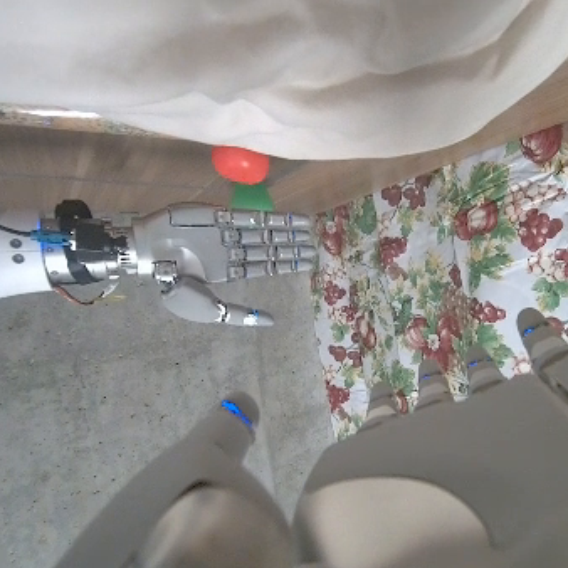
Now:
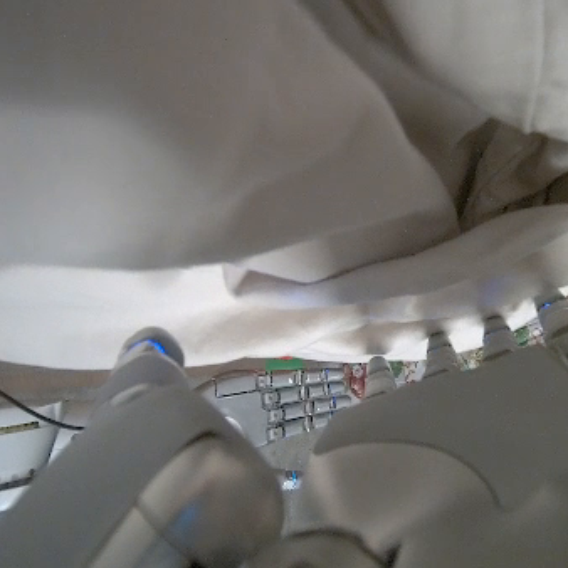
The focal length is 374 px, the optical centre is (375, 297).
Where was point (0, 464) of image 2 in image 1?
out of view
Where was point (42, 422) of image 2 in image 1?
out of view
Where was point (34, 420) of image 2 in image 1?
out of view
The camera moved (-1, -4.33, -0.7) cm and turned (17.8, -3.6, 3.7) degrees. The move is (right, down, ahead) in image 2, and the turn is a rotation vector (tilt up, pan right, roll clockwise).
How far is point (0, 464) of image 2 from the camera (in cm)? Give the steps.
Match in image 1: out of view, so can't triangulate
Depth by eye ≈ 33.4 cm
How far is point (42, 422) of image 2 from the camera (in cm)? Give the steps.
Match in image 1: out of view, so can't triangulate
Depth by eye ≈ 35.5 cm
